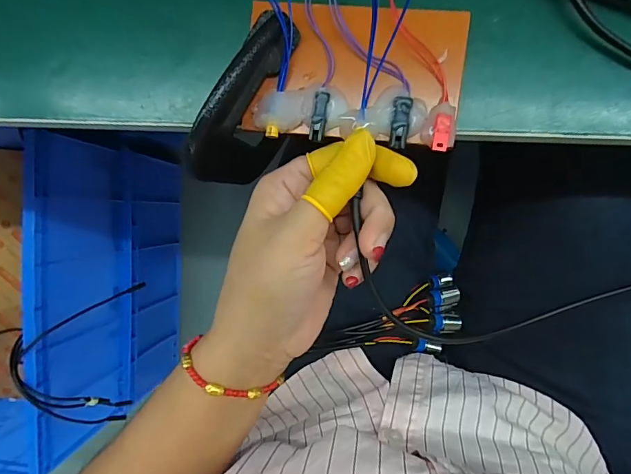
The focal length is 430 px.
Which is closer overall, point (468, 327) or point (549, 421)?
point (549, 421)

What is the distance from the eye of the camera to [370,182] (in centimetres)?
23.7

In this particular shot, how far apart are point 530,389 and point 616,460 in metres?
0.082

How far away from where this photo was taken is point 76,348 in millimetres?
706

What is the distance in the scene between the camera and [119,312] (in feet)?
2.623

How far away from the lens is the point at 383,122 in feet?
0.764

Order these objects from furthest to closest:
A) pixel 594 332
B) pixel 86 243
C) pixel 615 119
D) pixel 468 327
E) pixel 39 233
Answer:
pixel 86 243 > pixel 39 233 > pixel 468 327 > pixel 594 332 > pixel 615 119

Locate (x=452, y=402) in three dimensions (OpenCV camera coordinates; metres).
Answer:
(0.105, 0.126, 0.324)

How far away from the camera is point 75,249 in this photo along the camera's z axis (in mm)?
713

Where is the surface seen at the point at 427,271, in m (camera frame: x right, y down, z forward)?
(0.110, 0.033, 0.418)

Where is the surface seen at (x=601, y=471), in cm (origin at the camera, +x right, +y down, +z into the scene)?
(22.7, 18.7, 33.2)

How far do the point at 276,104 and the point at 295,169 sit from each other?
3.8 centimetres

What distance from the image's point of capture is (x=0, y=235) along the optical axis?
0.771 metres

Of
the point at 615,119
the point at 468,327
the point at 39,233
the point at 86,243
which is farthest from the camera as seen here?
the point at 86,243

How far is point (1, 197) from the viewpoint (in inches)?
30.18

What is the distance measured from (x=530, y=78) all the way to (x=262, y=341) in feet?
0.665

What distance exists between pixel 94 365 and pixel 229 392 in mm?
615

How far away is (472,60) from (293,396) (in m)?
0.284

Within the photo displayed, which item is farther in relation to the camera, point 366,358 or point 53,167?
point 53,167

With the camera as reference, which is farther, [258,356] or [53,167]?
[53,167]

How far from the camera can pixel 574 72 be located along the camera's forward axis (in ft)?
0.755

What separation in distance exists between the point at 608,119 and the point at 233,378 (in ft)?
0.808

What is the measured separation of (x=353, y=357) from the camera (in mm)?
376
